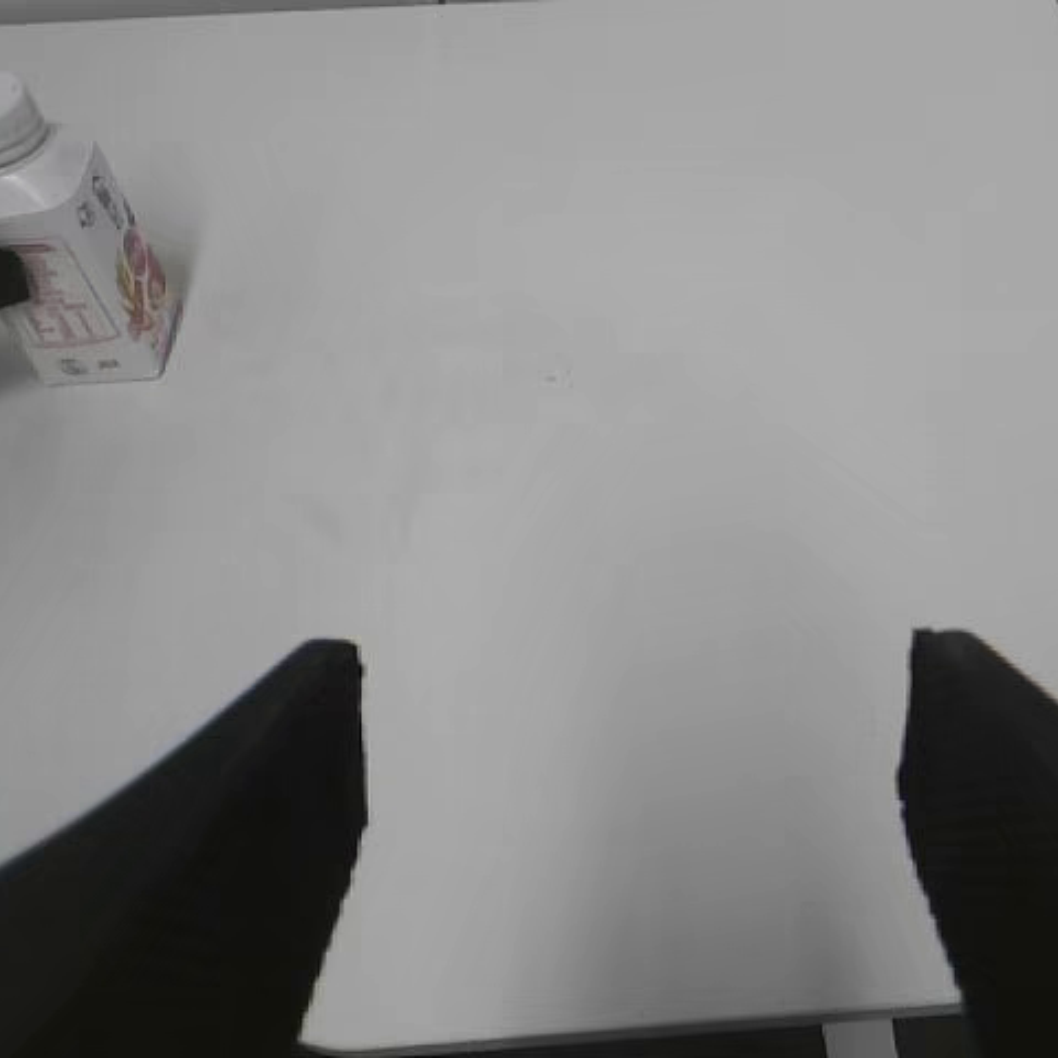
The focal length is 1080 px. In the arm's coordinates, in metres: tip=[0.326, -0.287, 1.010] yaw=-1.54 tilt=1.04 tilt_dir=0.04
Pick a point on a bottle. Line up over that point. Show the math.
Bottle: pixel (29, 186)
Going straight down, the gripper lands at: (640, 1045)
Error right in the image ≈ -0.221 m
Error up in the image ≈ 0.276 m
Image right, in the arm's axes = (cos(yaw), sin(yaw)) = (cos(-1.54), sin(-1.54)) = (0.031, -1.000)
Image up, in the arm's axes = (-sin(yaw), cos(yaw)) = (1.000, 0.031)
Move = error right × image right + error up × image up = -0.221 × (0.031, -1.000) + 0.276 × (1.000, 0.031) = (0.269, 0.230) m
Target = tip + move = (0.326, -0.287) + (0.269, 0.230) = (0.595, -0.057) m
Distance to move = √(0.269² + 0.230²) = 0.354 m
Lined up before the move (within 0.02 m)? 0.354 ≥ 0.02, so no
